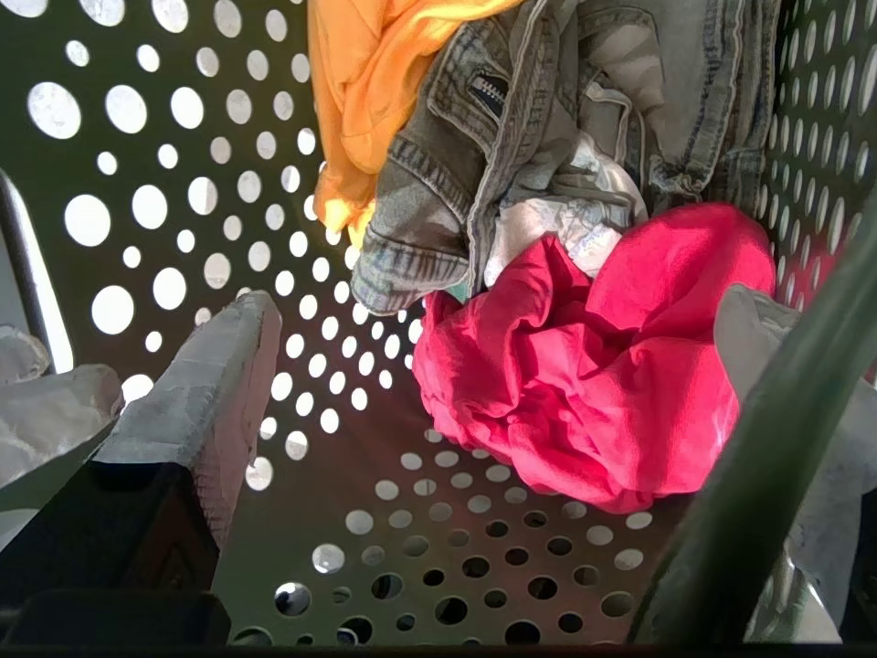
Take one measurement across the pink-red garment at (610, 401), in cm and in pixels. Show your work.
True size ≈ 13.3 cm
Endpoints: (583, 273), (633, 510)
Size in the image = √((633 − 583)² + (510 − 273)²) = 242 px
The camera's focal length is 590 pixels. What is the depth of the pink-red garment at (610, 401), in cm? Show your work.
Depth = focal length × true size ÷ size in the image = 590 × 13.3 ÷ 242 = 32.4 cm
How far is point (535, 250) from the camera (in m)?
0.315
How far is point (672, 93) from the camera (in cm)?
32.3
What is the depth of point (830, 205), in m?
0.204
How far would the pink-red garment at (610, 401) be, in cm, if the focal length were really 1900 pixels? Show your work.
Depth = focal length × true size ÷ size in the image = 1900 × 13.3 ÷ 242 = 104.4 cm
